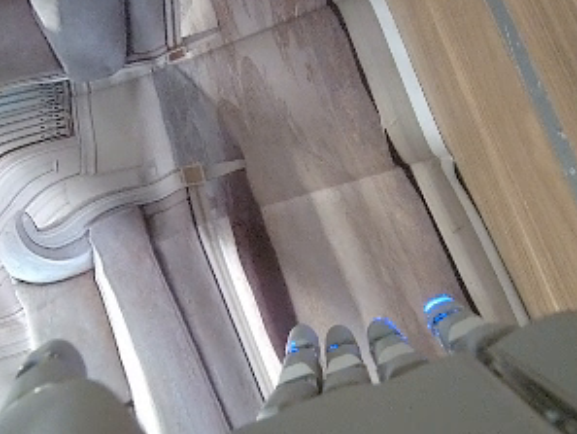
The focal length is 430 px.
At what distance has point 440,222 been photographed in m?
0.45

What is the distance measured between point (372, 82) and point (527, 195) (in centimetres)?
23.5

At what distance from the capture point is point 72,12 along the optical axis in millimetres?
586

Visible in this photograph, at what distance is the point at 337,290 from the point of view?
41.0 cm

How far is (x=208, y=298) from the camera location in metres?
0.43

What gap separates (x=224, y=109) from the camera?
0.54 m

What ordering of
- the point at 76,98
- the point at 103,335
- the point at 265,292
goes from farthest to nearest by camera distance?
the point at 76,98, the point at 103,335, the point at 265,292

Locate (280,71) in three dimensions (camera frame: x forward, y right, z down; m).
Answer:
(0.552, -0.012, -0.159)

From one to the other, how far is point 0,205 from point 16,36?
8.66 inches

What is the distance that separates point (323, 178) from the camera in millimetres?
480

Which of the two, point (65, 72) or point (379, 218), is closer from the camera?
point (379, 218)

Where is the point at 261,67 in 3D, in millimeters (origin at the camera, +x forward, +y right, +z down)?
(557, -36, -165)

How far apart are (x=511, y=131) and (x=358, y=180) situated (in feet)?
0.51

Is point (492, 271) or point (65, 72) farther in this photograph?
point (65, 72)

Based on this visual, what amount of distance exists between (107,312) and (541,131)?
447mm

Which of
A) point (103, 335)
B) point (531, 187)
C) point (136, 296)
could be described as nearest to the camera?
point (531, 187)

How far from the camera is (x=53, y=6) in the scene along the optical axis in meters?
0.59

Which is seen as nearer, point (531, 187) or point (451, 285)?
point (531, 187)

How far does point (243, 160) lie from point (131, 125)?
146 mm

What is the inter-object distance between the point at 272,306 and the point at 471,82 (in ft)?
0.83

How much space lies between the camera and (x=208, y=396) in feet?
1.41

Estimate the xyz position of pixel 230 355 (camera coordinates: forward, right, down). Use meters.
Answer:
(0.425, -0.060, 0.131)

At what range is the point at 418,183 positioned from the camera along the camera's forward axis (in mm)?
475
